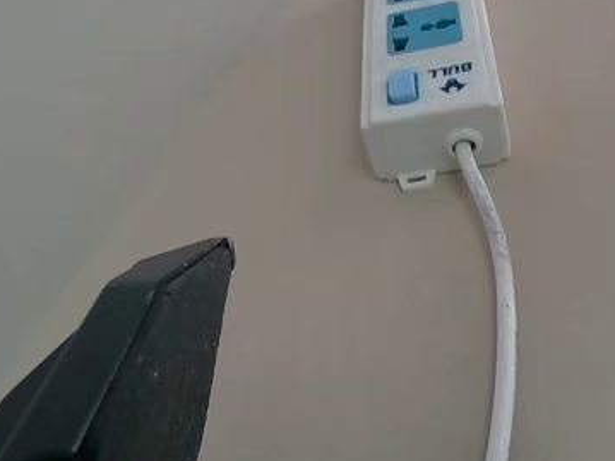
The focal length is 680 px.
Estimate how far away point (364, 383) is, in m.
0.219
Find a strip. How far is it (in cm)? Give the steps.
Position in the image: (432, 31)
Edge pixels: (361, 63), (491, 38)
Size in the image = √((491 - 361)² + (63 - 38)²) = 132 px
Real size ≈ 5.4 cm
Depth = focal length · real size / size in the image = 680 · 5.4 / 132 = 27.8 cm
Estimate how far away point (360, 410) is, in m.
0.213
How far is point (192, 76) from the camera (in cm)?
36.9
